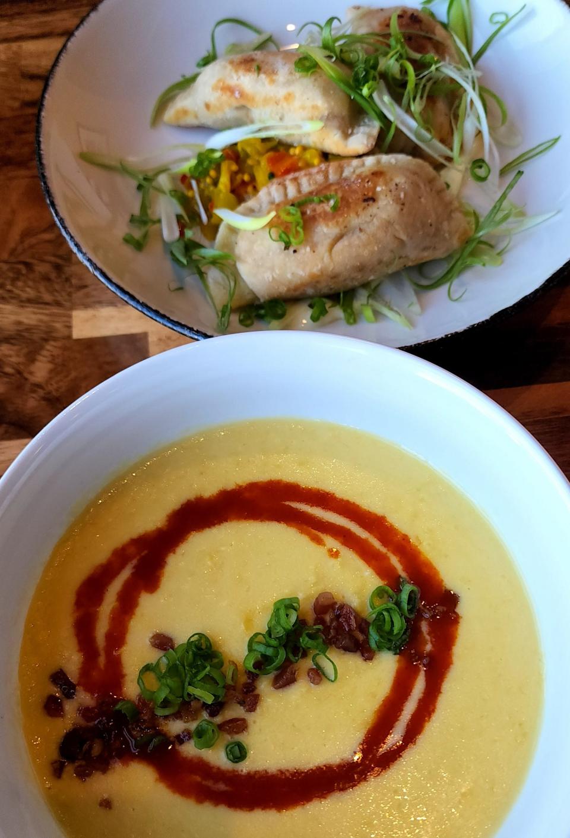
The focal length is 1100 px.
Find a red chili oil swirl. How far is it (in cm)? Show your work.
Location: (316, 527)
Opposite edges: (78, 594), (446, 671)
Span in the image = √((446 - 78)² + (671 - 594)²) = 376 px
True span ≈ 10.4 cm
Depth = focal length × true span / span in the image = 1100 × 10.4 / 376 = 30.4 cm
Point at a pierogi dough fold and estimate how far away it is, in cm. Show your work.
Location: (350, 235)
Opposite edges: (214, 280), (453, 197)
Span in the image = √((453 - 214)² + (280 - 197)²) = 253 px
True span ≈ 8.3 cm
Depth = focal length × true span / span in the image = 1100 × 8.3 / 253 = 36.1 cm
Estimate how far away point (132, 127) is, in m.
0.405
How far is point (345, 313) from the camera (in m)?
0.365
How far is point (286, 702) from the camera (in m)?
0.300
